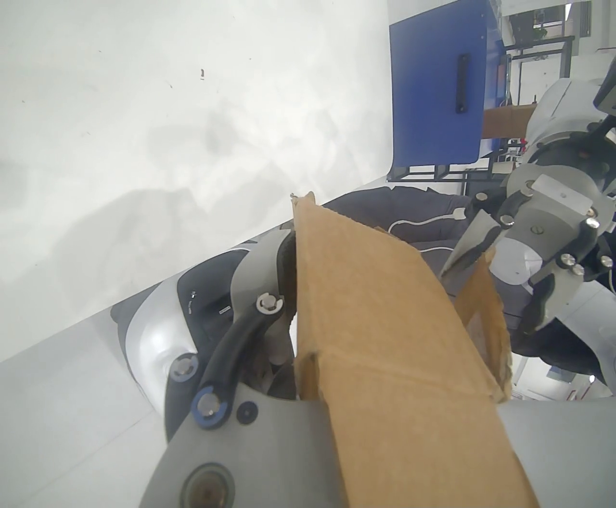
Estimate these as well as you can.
<question>The point at (57, 259): more than 30 centimeters from the lens or not? (yes/no)</question>
<answer>No.</answer>
<question>From the camera's viewpoint, is the point at (282, 144) closer in than the point at (74, 356)? (yes/no)</question>
<answer>Yes.</answer>
<question>Estimate the camera's range to the point at (215, 214).</question>
<answer>30.2 centimeters.</answer>
<question>Guess how far the point at (542, 245) is from the lens.</question>
<answer>16.6 centimeters.</answer>
